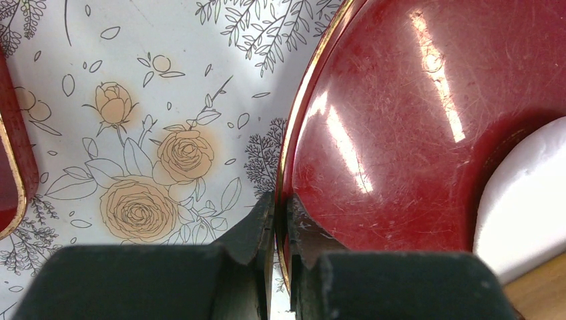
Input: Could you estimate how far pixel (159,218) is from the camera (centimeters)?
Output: 15.3
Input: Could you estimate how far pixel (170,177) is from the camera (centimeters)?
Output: 14.6
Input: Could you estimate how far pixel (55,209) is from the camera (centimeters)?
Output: 14.6
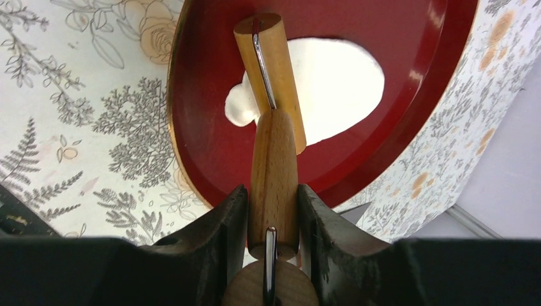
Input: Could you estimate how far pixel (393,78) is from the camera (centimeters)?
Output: 28.8
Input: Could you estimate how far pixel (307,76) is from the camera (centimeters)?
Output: 21.9
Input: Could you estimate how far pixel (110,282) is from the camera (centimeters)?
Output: 3.1
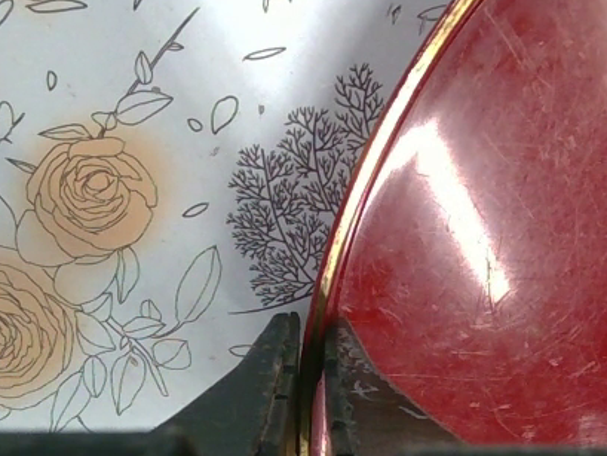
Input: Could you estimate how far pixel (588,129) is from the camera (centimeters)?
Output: 13.9
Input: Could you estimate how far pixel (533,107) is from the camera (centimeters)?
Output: 13.6
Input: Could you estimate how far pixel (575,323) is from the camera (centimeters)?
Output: 15.4
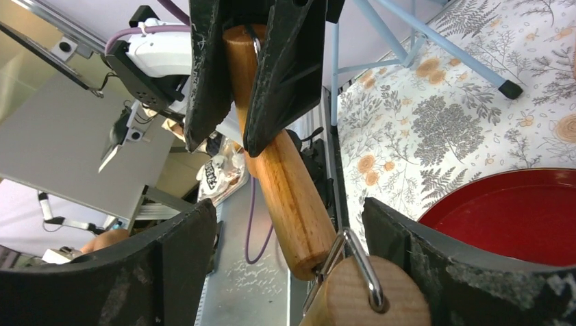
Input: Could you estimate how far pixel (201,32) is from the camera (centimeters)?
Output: 15.4
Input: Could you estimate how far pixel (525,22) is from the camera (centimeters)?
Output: 45.3
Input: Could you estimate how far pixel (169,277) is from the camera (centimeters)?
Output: 9.3
